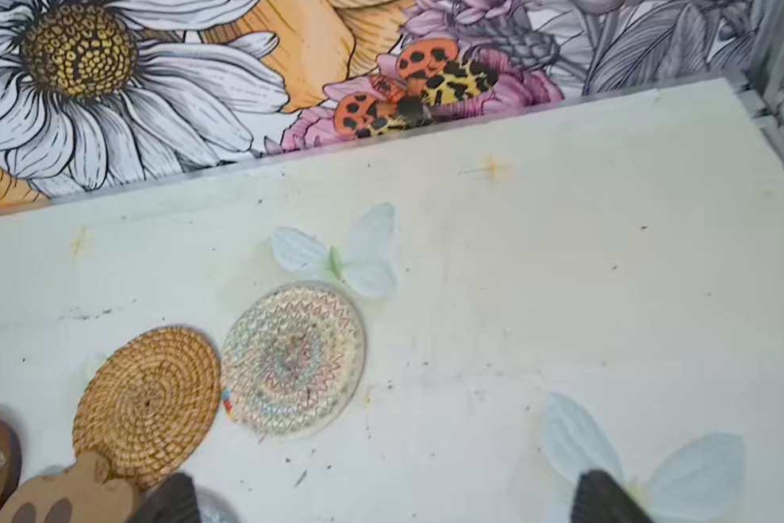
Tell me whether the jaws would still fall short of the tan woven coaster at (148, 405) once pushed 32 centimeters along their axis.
nope
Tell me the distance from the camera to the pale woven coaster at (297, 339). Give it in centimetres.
38
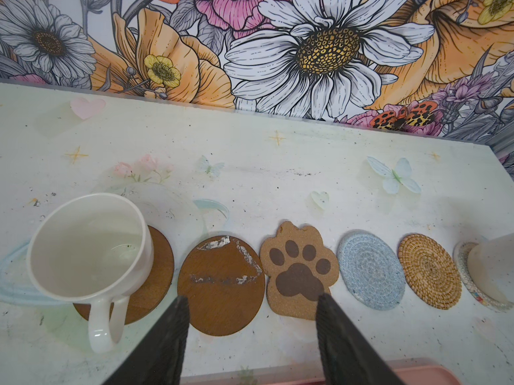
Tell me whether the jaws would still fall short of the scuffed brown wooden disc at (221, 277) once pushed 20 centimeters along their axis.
nope
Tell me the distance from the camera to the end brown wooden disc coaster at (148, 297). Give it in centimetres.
25
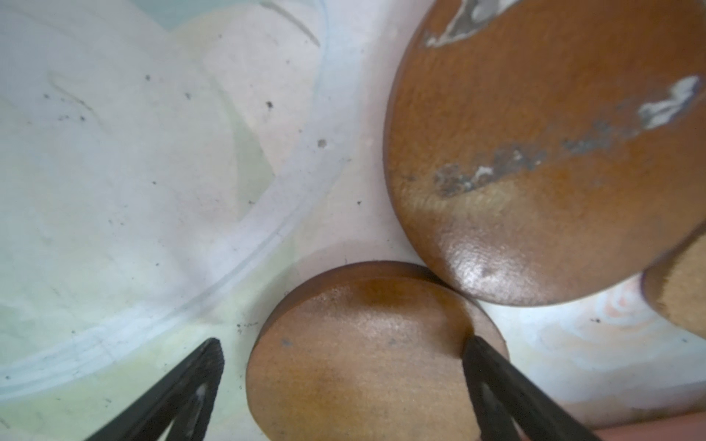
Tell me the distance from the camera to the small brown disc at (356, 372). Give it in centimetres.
10
